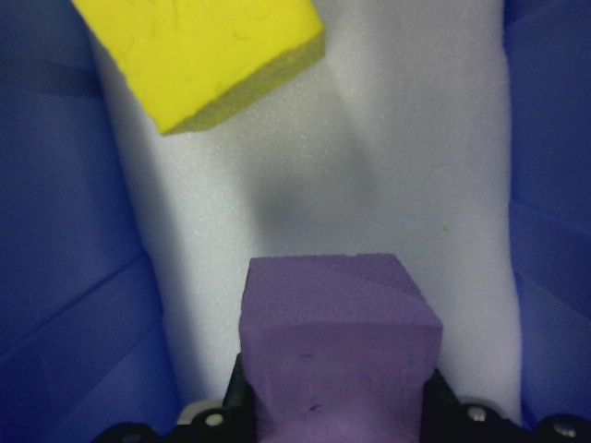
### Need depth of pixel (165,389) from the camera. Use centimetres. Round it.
roughly 21 centimetres

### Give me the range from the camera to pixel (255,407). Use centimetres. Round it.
roughly 12 centimetres

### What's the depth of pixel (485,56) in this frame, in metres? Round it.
roughly 0.17 metres

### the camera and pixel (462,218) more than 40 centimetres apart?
no

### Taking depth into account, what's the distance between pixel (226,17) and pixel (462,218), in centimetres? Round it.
roughly 13 centimetres

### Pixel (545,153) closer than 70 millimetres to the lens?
no

